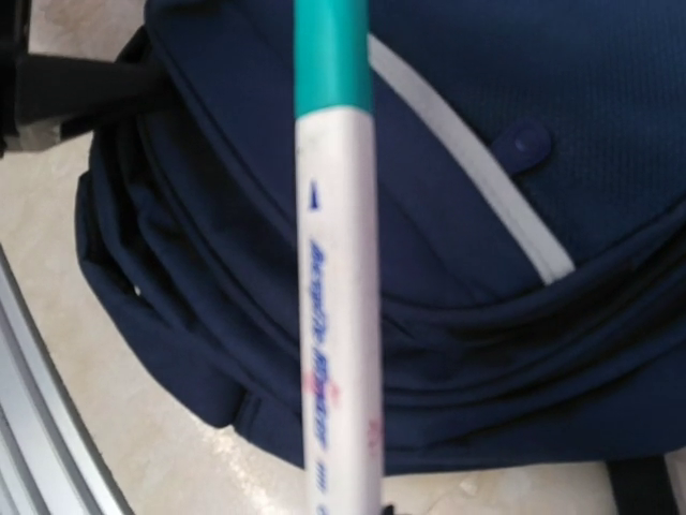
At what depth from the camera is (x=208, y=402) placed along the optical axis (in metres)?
0.210

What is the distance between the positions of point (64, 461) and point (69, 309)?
0.087 metres

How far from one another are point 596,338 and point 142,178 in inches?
7.52

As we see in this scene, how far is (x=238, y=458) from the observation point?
241 millimetres

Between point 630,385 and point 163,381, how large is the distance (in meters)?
0.173

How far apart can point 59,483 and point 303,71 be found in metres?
0.269

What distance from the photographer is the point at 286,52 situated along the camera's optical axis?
183 millimetres

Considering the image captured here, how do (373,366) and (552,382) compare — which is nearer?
(373,366)

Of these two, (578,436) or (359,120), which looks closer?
(359,120)

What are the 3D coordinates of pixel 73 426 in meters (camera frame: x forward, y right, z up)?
(0.269, -0.142, -0.090)

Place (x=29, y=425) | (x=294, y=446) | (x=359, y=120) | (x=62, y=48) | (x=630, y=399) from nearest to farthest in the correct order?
1. (x=359, y=120)
2. (x=630, y=399)
3. (x=294, y=446)
4. (x=29, y=425)
5. (x=62, y=48)

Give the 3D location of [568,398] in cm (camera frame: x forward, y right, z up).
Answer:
(15.9, 7.1, -4.3)

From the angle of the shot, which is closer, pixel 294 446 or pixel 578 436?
pixel 578 436

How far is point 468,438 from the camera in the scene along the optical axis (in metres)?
0.164

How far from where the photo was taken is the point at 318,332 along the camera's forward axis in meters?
0.081

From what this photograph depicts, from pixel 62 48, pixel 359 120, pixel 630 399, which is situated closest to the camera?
pixel 359 120

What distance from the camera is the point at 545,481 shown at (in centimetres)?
20.5

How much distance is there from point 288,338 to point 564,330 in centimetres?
8.7

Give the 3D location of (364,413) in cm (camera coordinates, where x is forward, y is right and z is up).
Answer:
(8.0, 0.4, -2.3)

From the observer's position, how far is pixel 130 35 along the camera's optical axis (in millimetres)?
377

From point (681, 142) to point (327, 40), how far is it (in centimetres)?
11.6

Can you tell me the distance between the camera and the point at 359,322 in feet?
0.262

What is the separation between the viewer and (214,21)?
197mm
